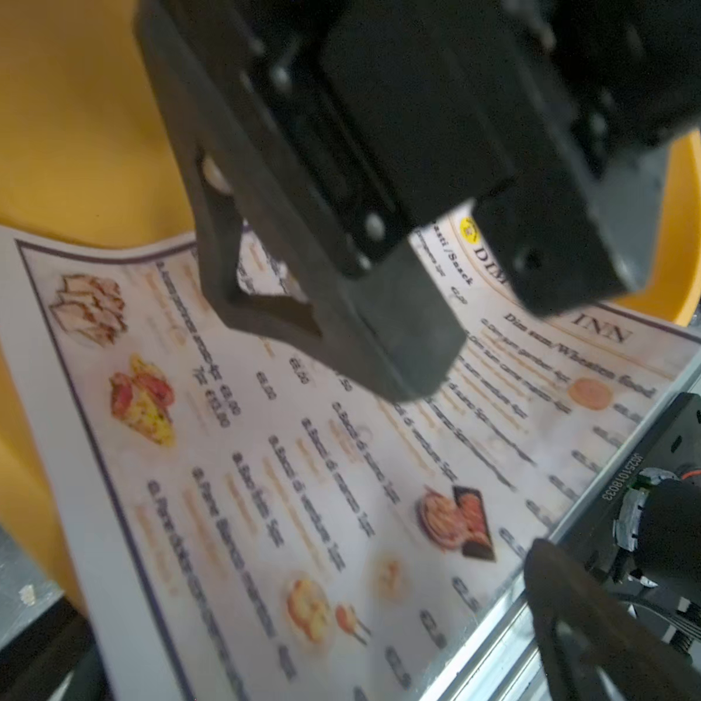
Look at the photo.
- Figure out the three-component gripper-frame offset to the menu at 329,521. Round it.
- 0 centimetres left; 1 centimetre up; 0 centimetres forward
